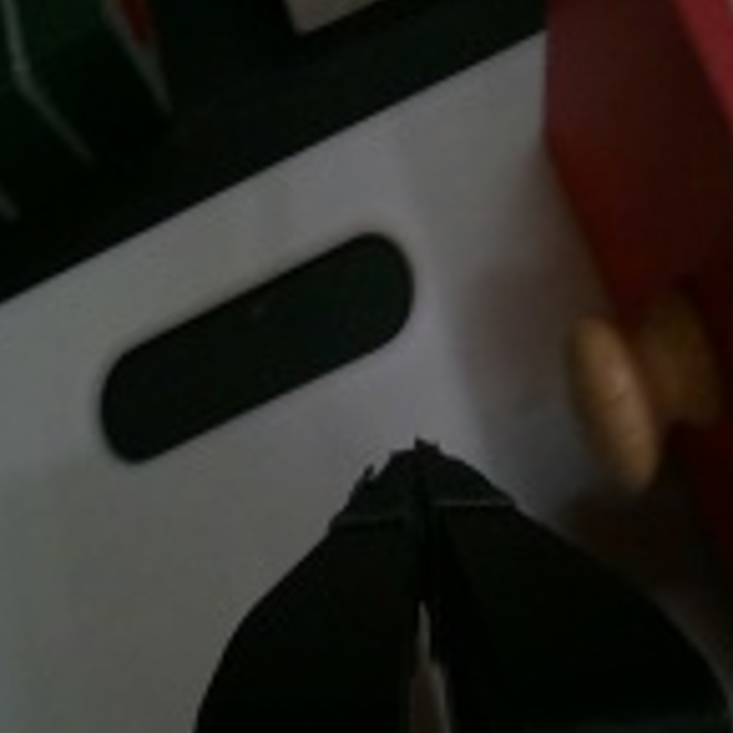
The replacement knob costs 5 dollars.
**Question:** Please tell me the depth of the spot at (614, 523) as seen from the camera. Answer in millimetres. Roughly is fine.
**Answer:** about 173 millimeters

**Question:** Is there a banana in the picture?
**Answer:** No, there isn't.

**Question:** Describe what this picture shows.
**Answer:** A dark gripper points toward a white board with a rounded slot cut in it, beside a red object with a round wooden knob.

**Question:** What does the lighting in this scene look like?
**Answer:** The scene is dimly lit, with large parts of it in deep shadow.

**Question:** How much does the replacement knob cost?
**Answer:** The replacement knob costs 5 dollars.

